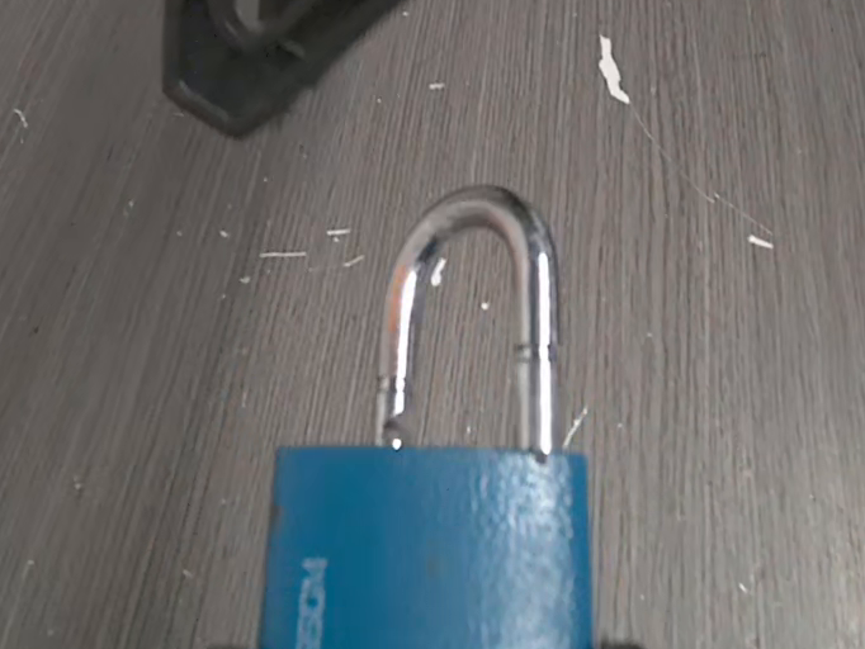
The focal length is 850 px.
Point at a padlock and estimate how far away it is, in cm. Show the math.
Location: (424, 614)
Edge pixels: (274, 499), (586, 508)
Apparent size = √((586 − 274)² + (508 − 499)²) = 312 px
Physical size ≈ 3.5 cm
Depth = focal length × physical size ÷ apparent size = 850 × 3.5 ÷ 312 = 9.5 cm
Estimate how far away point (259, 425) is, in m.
0.28
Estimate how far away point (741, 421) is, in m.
0.27
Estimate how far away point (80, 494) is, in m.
0.27
